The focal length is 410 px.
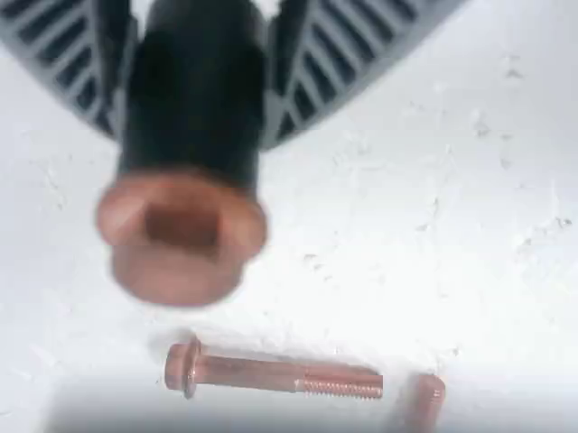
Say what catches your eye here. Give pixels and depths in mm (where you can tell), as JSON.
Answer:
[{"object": "black sleeve", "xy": [195, 90], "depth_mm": 102}, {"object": "bolt", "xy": [180, 234]}]

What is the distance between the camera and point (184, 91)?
101mm

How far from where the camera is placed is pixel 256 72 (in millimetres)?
115
